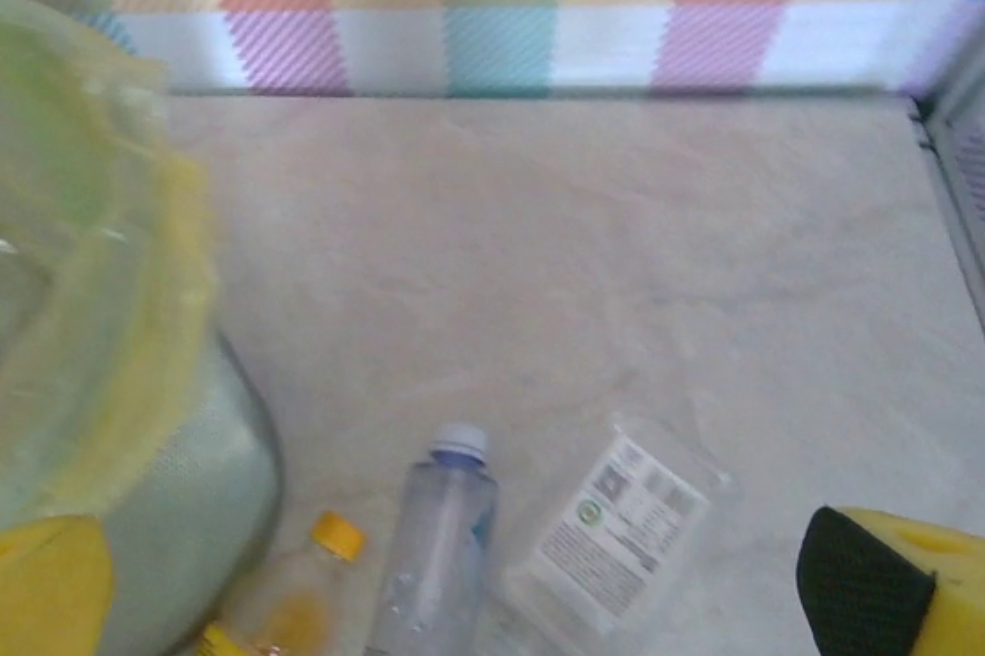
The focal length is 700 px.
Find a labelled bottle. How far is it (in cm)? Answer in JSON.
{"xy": [418, 651], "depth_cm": 34.8}
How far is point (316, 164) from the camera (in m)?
0.568
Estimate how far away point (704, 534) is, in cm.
41.9
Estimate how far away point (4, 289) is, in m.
0.399
